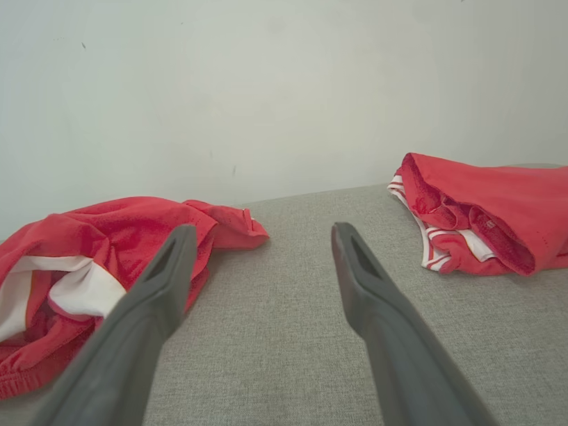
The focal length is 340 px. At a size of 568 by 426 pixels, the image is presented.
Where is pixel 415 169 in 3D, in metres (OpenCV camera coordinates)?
(0.139, -0.047, 0.360)

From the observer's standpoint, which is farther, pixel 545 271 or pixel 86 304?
pixel 545 271

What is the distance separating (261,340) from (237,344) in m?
0.017

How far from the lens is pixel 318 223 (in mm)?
359

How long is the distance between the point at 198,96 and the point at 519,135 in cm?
52.6

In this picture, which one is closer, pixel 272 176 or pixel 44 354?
pixel 44 354

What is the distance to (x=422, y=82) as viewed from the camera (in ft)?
1.728

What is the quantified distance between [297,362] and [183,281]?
5.78 inches

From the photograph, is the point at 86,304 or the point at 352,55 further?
the point at 352,55

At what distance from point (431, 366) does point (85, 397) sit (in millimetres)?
63

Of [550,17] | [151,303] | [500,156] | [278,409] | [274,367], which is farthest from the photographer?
[500,156]

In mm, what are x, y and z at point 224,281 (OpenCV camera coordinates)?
(-52, 59, 290)

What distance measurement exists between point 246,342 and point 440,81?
49.4cm

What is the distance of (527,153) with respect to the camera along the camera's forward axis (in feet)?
1.852

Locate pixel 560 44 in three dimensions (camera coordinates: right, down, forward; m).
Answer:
(0.408, -0.249, 0.497)

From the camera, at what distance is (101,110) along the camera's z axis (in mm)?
563

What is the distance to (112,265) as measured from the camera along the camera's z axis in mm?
236

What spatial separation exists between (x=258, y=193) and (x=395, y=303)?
543mm

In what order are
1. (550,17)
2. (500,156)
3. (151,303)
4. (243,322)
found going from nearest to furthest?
(151,303), (243,322), (550,17), (500,156)

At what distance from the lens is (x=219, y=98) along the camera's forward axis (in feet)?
1.799

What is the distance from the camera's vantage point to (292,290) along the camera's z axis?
267 millimetres

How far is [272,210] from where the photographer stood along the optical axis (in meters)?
0.413

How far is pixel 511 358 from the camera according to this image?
19.1cm
